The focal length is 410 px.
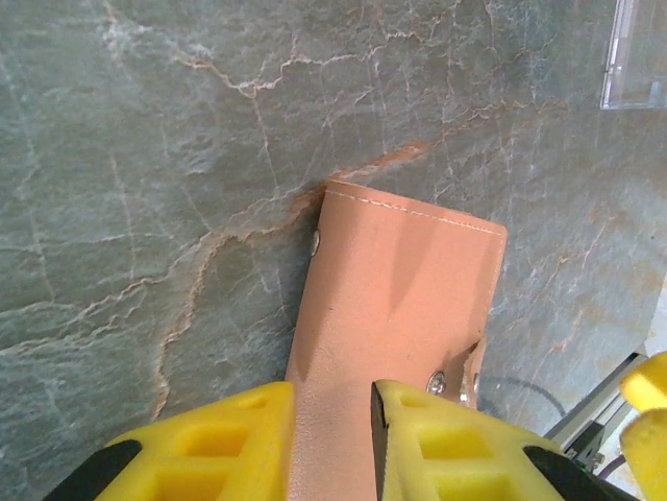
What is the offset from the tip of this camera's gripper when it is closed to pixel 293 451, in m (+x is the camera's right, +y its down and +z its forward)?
(-0.010, 0.015, 0.008)

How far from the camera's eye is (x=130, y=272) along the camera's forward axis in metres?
0.079

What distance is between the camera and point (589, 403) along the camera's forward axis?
0.389 m

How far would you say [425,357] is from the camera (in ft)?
0.389

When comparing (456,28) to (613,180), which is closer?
(456,28)

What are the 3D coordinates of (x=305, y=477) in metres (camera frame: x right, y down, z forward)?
(-0.006, 0.058, 0.104)

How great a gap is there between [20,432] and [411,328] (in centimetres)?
8.8

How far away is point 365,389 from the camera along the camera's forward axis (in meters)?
0.107

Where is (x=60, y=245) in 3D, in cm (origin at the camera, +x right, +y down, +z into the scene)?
(-4.6, -0.1, 7.0)

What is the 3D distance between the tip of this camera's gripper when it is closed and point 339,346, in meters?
0.013

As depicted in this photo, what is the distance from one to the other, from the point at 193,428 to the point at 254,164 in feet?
0.179

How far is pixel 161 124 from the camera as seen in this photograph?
76mm

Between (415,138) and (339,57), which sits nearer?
(339,57)

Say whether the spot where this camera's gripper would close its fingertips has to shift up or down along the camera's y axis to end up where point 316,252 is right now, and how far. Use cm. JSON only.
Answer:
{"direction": "up", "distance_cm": 3.5}

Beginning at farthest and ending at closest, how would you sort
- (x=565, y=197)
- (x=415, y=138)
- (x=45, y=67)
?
(x=565, y=197) → (x=415, y=138) → (x=45, y=67)

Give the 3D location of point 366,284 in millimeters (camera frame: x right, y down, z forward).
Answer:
(9, 8, 99)

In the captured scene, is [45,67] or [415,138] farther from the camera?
[415,138]

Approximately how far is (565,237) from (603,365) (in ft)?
0.775

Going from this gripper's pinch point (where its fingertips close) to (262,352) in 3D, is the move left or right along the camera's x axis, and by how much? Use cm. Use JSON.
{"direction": "left", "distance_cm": 1.8}

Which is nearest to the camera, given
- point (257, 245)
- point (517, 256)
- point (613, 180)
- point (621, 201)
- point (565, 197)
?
point (257, 245)

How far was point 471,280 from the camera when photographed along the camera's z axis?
125 mm

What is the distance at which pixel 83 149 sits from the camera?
69mm

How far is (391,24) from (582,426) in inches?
16.86

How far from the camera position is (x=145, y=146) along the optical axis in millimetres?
75

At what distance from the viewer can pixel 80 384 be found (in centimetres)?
7.8

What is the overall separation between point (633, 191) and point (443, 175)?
0.256 m

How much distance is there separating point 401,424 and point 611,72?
23.7cm
